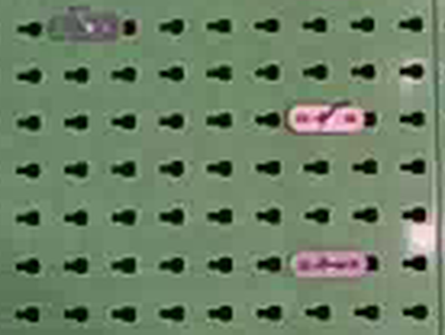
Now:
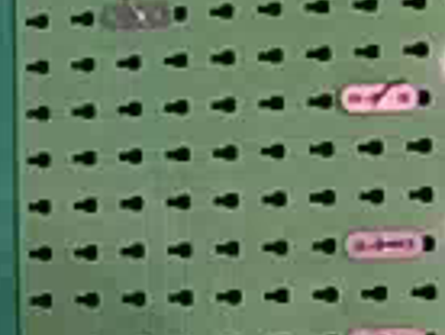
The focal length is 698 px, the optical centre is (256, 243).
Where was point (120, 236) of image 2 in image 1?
[64, 251]
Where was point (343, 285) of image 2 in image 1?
[287, 303]
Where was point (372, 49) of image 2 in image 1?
[320, 70]
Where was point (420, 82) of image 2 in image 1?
[367, 104]
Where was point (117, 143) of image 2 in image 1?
[63, 156]
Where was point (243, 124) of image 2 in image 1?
[191, 140]
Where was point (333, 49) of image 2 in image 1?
[282, 69]
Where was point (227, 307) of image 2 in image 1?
[171, 324]
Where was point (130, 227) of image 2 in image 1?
[74, 241]
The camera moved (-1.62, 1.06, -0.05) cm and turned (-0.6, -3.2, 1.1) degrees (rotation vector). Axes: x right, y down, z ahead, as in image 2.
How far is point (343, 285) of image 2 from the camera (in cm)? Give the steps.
Same point in image 1: (287, 303)
Lens distortion: small
Corrected for the turn = (287, 303) rotated by (0.6, 3.2, -1.1) degrees = (327, 295)
Parallax in x = 327 − 343 = -16 px
Pixels from centre = 327 − 256 = 71 px
Depth = (focal length × move right − pixels from centre × move ahead) / parallax = (698 × (-1.62) − 71 × (-0.05)) / (-16) = (-1130.76 − (-3.55)) / (-16) = -1127.21 / (-16) = 70.5 cm
